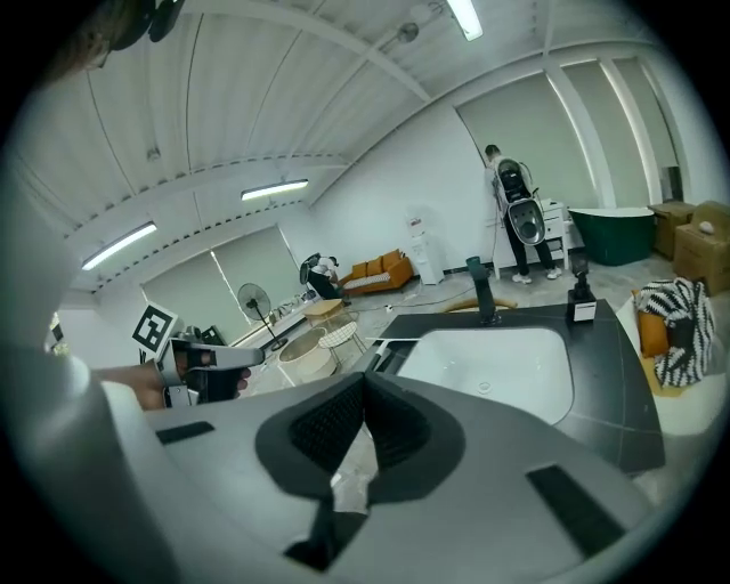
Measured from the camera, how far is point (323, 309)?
2.65m

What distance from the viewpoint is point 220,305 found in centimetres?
297.8

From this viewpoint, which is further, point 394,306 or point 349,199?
point 349,199

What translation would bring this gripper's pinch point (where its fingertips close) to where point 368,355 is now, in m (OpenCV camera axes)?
(0.021, 0.195, 0.510)

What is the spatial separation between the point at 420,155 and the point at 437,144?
0.32 meters

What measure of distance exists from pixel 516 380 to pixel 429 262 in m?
2.50

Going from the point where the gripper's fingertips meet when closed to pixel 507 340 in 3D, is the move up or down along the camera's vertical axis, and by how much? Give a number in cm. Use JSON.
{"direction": "down", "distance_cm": 9.4}

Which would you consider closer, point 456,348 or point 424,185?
point 456,348

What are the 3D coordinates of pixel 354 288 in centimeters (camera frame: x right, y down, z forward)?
(-24.6, -1.4, 378.2)

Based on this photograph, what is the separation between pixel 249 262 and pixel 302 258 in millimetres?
1326

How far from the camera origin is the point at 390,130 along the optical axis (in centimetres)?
214.2

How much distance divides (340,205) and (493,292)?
11.241 feet

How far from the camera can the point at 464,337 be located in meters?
0.50

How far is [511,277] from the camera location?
1814mm

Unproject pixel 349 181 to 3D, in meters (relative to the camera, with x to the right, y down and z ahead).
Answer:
(-0.326, -2.218, 3.245)

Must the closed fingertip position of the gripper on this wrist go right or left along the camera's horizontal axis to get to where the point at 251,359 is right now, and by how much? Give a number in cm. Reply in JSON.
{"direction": "left", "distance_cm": 15.1}

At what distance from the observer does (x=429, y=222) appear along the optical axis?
267.8cm

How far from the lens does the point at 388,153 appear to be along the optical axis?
2.50m

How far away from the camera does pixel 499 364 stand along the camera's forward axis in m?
0.38

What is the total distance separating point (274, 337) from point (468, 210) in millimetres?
4085

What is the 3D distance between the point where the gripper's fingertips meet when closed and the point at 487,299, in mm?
494

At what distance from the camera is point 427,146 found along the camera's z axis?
6.910ft

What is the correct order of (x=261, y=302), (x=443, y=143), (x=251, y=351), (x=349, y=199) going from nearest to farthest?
(x=251, y=351) → (x=443, y=143) → (x=261, y=302) → (x=349, y=199)

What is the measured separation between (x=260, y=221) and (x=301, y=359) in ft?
11.85

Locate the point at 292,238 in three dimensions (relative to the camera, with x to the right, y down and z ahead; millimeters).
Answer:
(-1869, -1279, 4155)

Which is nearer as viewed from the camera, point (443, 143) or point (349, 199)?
point (443, 143)

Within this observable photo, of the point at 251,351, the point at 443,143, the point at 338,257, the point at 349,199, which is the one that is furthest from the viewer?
the point at 338,257
